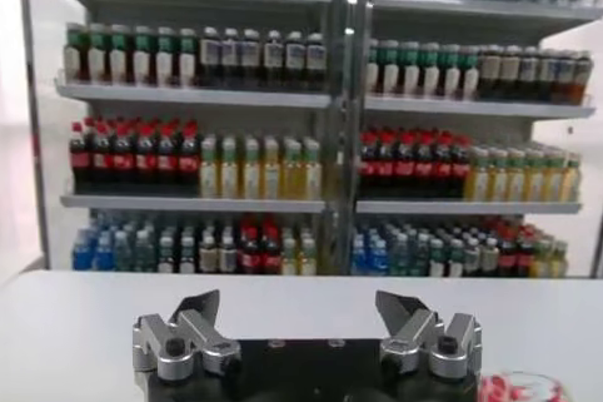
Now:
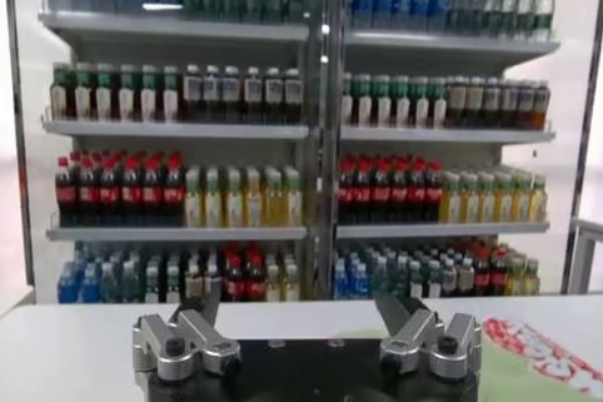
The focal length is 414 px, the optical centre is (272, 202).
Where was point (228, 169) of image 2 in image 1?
[245, 138]
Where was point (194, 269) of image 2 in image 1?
[209, 241]
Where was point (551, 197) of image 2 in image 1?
[585, 176]
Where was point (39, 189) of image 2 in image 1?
[53, 155]
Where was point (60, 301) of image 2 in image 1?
[74, 267]
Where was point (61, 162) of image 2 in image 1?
[75, 127]
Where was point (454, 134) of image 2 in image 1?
[484, 107]
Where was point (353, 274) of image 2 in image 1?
[371, 251]
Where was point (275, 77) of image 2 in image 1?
[297, 41]
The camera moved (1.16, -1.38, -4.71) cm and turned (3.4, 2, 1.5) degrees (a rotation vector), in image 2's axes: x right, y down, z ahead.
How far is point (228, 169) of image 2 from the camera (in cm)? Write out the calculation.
In image 1: (245, 138)
Lens distortion: small
Without the rotation = (245, 138) rotated by (-3.4, -2, -1.5) degrees = (229, 164)
Parallax in y = 164 - 169 = -5 px, too small to triangulate
Depth ≈ 153.1 cm
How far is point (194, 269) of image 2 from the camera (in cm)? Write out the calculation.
In image 1: (209, 241)
Lens distortion: small
Without the rotation = (209, 241) rotated by (-3.4, -2, -1.5) degrees = (195, 268)
Parallax in x = 195 - 194 = 1 px, too small to triangulate
Depth ≈ 147.3 cm
